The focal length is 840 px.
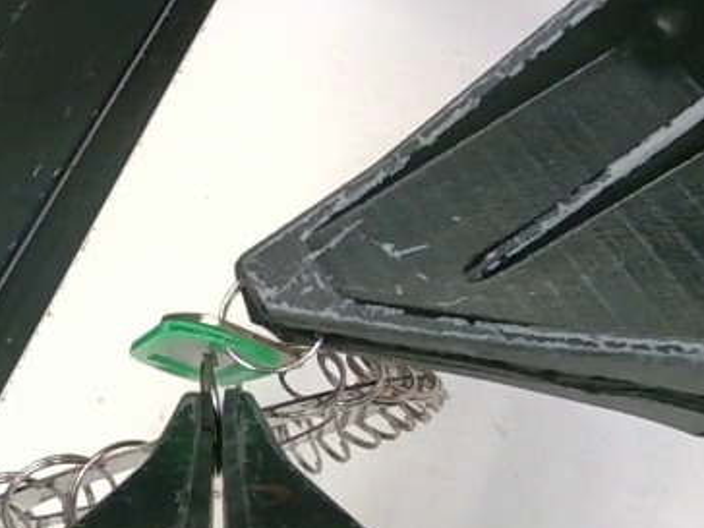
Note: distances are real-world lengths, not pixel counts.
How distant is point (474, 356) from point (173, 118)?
1.105 ft

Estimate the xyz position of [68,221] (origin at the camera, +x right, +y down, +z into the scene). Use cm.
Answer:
(-14.0, -2.1, 39.6)

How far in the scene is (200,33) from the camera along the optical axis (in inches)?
18.10

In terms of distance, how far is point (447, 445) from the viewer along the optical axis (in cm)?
41.7

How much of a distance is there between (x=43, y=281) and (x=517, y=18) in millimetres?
330

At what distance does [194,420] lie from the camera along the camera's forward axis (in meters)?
0.13

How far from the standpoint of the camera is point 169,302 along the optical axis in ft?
1.30

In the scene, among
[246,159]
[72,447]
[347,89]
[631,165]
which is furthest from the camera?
[347,89]

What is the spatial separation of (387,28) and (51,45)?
19.4cm

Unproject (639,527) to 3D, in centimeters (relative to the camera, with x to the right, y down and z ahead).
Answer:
(14.2, 13.2, 43.5)

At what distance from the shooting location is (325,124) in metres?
0.46

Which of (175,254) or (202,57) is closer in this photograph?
(175,254)

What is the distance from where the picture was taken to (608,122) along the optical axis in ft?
0.44

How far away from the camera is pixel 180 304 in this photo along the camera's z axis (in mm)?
398

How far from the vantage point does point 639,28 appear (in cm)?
13.5

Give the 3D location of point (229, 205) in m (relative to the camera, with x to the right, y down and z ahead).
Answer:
(-0.064, -0.030, 0.426)

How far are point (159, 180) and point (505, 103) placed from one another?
30.9 centimetres

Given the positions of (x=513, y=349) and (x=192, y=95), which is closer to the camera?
(x=513, y=349)

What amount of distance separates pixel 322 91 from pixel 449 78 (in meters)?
0.08

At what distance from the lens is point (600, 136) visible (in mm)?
133

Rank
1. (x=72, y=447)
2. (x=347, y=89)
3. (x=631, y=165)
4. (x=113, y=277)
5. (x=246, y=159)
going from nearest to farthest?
1. (x=631, y=165)
2. (x=72, y=447)
3. (x=113, y=277)
4. (x=246, y=159)
5. (x=347, y=89)
